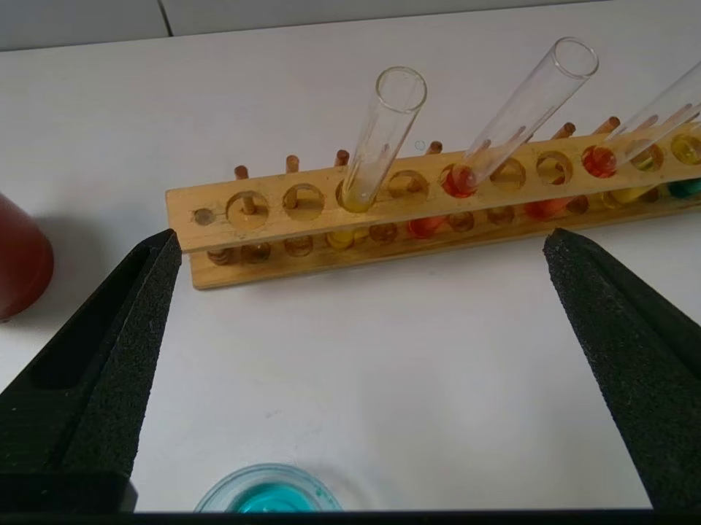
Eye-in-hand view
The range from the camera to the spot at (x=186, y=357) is 0.309 meters.
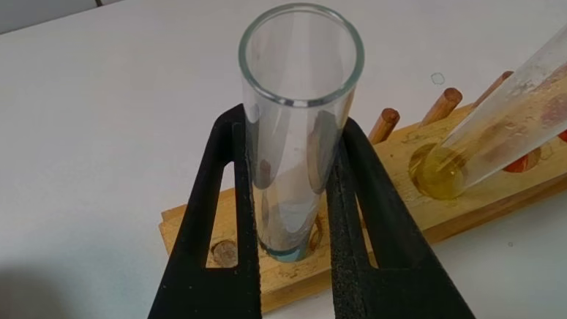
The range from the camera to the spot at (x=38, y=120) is 0.275 meters.
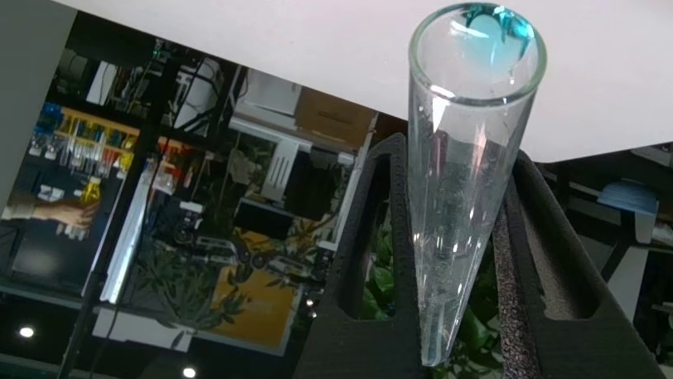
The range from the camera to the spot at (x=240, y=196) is 2.844 meters.
